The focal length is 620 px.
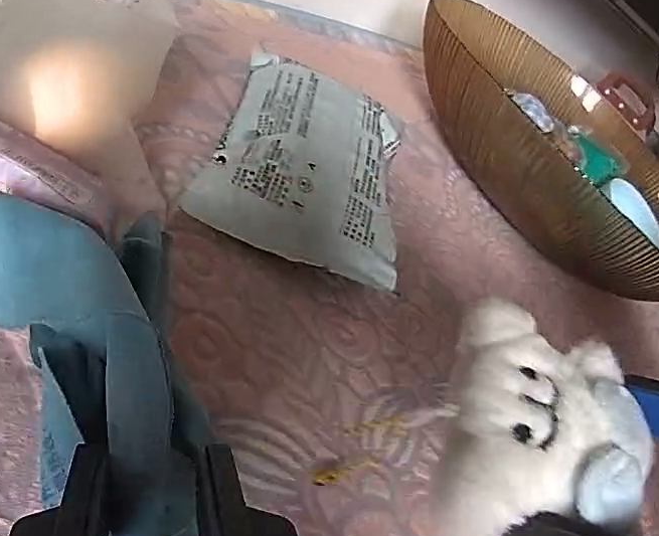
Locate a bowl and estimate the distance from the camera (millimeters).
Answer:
(537,156), 295 millimeters

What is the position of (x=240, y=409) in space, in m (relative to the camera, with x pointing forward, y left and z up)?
(0.179, 0.025, -0.042)

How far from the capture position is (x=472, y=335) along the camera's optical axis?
0.566 feet

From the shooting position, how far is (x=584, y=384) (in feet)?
0.53

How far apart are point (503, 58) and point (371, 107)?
0.25 metres

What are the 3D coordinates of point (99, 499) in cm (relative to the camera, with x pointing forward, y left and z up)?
(9.2, 3.7, -3.9)

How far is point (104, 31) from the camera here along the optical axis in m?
0.19

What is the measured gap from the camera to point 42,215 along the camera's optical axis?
5.13 inches

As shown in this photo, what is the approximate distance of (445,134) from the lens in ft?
1.22

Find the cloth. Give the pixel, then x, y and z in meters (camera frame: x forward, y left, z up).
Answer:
(96,337), at (0.114, 0.045, -0.014)

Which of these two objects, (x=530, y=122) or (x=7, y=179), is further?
(x=530, y=122)

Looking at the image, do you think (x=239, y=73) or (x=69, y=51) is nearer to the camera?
(x=69, y=51)

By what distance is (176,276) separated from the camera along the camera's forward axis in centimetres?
19.8

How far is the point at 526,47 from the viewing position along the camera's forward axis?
48.5cm

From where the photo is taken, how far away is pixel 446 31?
12.82 inches

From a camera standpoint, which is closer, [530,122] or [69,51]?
[69,51]

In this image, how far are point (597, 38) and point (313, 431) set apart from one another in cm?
70.2

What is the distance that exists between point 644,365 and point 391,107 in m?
0.23

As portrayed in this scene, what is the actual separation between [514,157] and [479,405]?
185 mm
